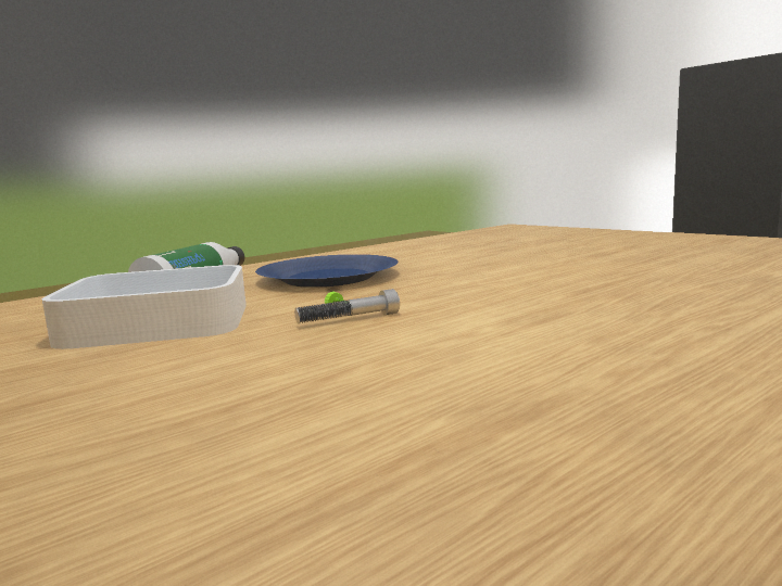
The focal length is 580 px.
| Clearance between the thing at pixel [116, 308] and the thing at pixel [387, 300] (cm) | 6 |
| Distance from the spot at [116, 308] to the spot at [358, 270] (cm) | 36 |
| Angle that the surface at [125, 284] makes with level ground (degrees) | 90 |
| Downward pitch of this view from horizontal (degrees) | 12 |
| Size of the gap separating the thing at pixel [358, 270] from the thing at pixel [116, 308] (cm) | 6 |
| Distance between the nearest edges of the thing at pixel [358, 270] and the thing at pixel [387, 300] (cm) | 12 |
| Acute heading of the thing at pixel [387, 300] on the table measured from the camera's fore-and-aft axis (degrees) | 67 |
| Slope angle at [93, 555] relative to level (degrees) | 0 |
